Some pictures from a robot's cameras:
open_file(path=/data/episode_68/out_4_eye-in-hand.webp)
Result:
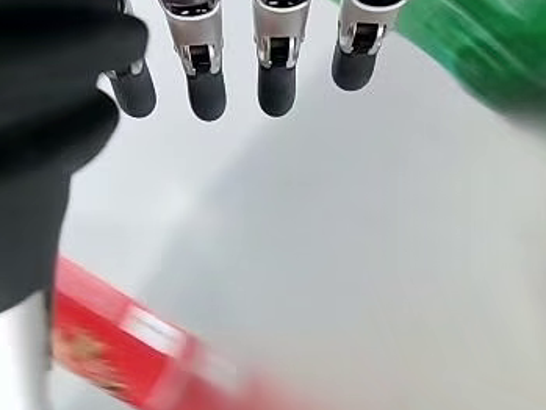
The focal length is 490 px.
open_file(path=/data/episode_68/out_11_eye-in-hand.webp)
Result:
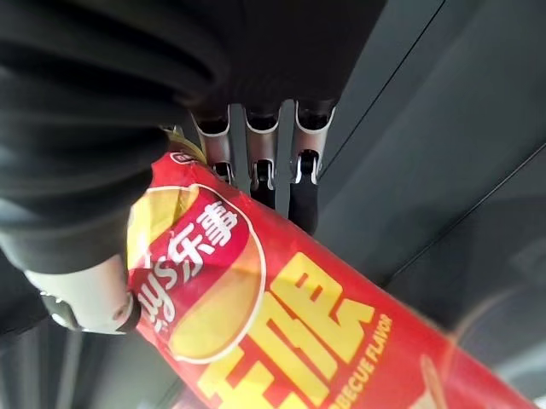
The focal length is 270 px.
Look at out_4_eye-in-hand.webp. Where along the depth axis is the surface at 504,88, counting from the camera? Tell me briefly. The camera is 8.7 in from the surface at 504,88.
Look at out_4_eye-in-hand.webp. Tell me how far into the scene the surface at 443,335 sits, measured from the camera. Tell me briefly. Estimated at 7.4 in.
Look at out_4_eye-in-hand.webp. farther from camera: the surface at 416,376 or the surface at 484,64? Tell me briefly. I'd go with the surface at 484,64.
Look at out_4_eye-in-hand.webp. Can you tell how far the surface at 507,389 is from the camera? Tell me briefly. About 6.6 in from the camera.
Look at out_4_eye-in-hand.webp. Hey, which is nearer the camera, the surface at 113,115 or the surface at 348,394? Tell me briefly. The surface at 113,115 is nearer the lens.
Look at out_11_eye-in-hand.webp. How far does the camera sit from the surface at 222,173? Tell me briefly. Around 4.9 in.
